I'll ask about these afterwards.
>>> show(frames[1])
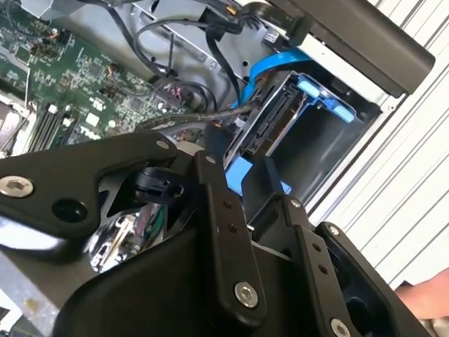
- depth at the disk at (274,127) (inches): 8.7
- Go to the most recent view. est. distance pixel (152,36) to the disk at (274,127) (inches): 8.0
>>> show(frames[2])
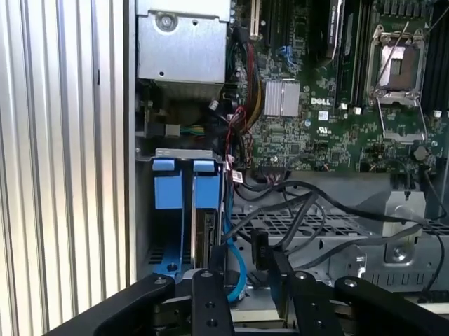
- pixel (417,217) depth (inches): 12.1
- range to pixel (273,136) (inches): 14.2
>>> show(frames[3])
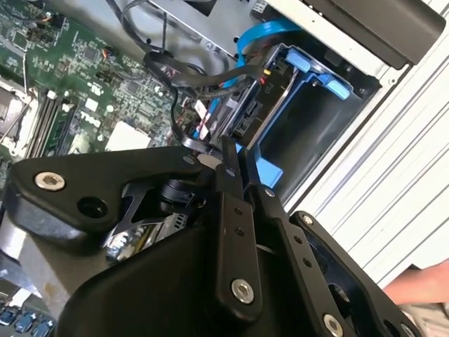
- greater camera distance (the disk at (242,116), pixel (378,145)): pixel (378,145)
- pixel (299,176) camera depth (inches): 8.5
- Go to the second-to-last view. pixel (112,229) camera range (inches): 14.4
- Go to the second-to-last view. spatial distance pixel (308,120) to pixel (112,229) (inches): 11.6
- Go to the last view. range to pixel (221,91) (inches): 8.1
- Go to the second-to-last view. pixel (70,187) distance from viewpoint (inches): 14.0
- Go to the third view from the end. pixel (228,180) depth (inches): 8.9
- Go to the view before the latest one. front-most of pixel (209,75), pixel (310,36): pixel (209,75)
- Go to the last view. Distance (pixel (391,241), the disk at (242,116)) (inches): 13.2
